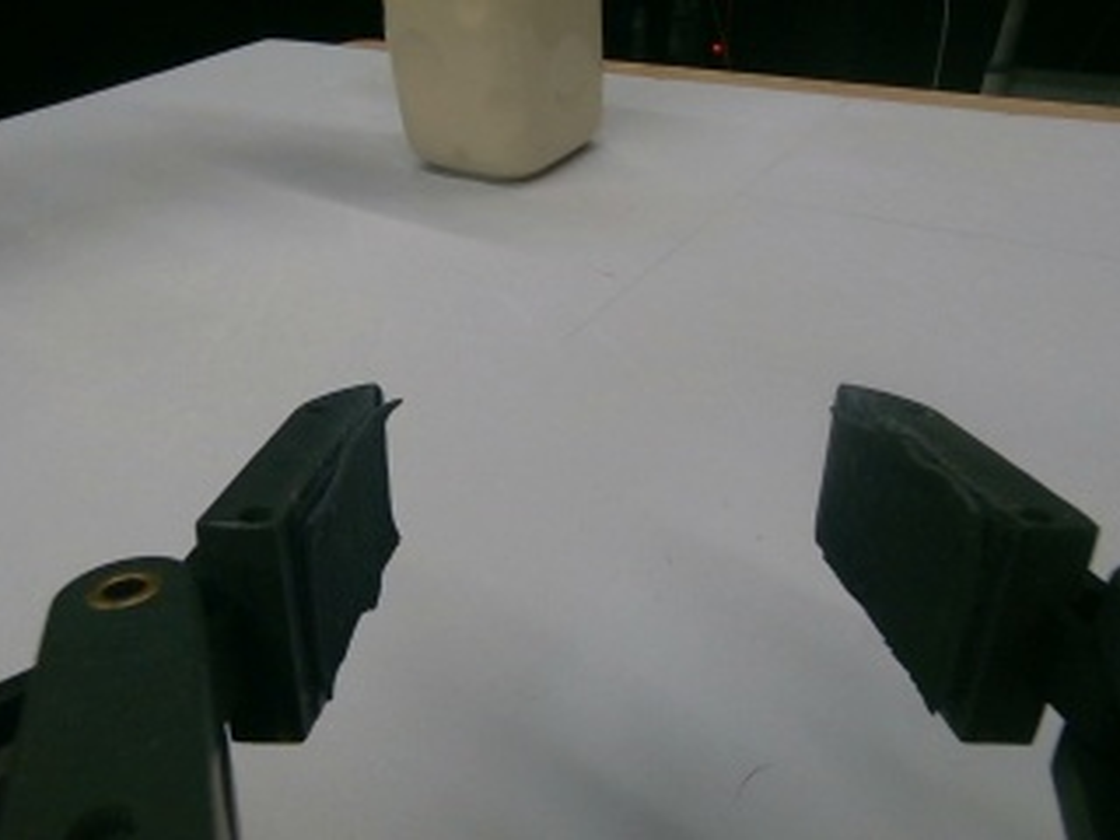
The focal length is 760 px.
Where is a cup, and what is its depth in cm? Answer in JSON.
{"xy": [495, 82], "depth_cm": 31.8}
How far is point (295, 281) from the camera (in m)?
0.292
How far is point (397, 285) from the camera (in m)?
0.283
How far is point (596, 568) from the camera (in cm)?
17.0
